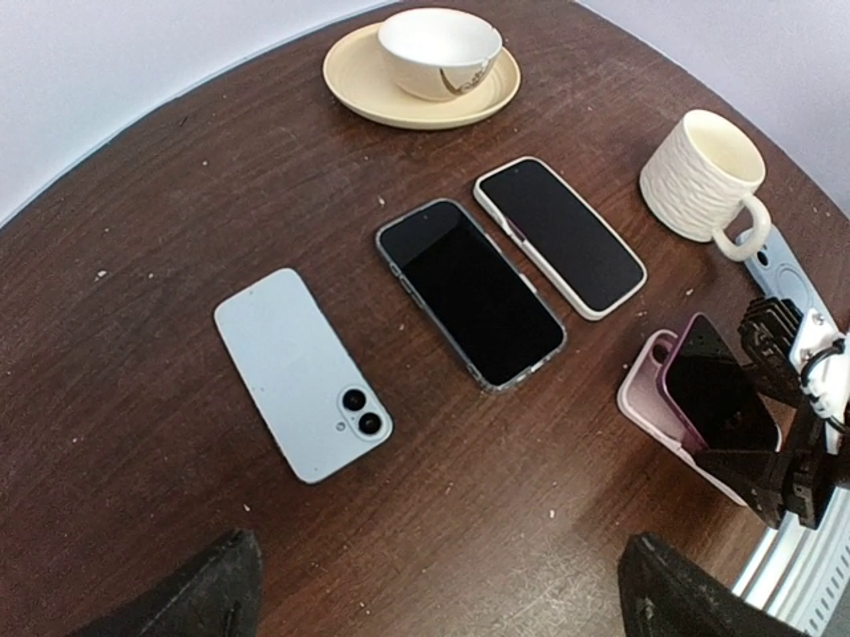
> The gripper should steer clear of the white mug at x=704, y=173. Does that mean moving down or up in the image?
Down.
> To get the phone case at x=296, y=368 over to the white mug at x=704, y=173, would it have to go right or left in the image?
Right.
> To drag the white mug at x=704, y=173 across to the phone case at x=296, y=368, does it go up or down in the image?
Down.
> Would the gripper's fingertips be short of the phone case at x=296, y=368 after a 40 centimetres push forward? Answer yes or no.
No.
